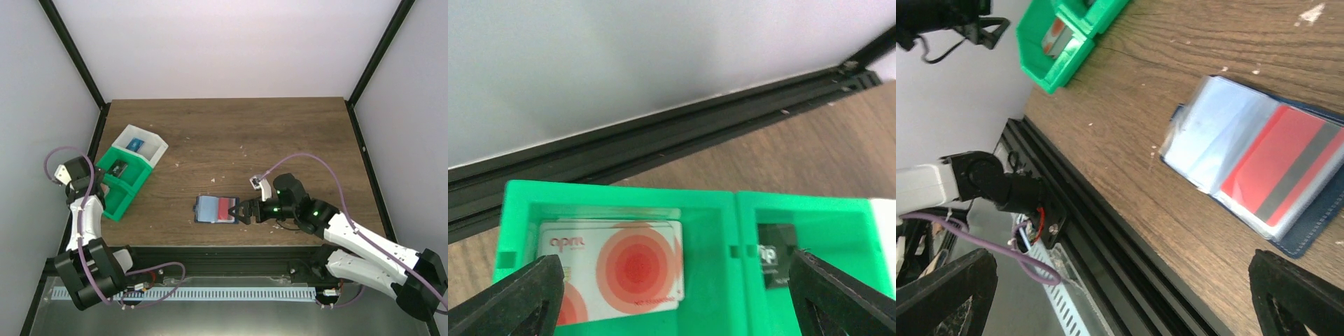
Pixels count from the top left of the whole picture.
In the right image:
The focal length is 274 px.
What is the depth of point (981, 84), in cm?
62.0
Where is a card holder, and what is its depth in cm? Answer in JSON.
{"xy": [1260, 171], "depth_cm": 21.7}
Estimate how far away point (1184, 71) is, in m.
0.31
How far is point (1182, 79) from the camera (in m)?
0.31
